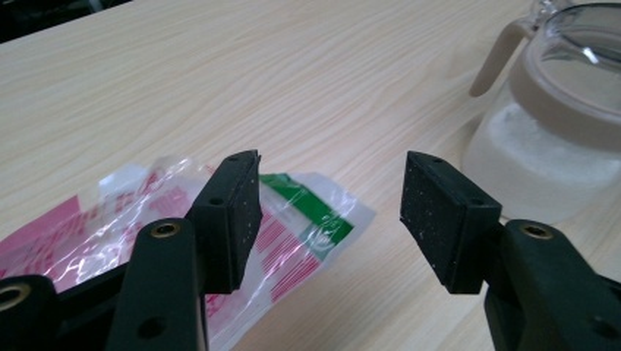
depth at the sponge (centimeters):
Sponge not found.
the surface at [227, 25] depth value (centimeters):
36
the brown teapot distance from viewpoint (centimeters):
Not found.
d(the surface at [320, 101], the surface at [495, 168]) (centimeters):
15
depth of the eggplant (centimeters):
No eggplant visible.
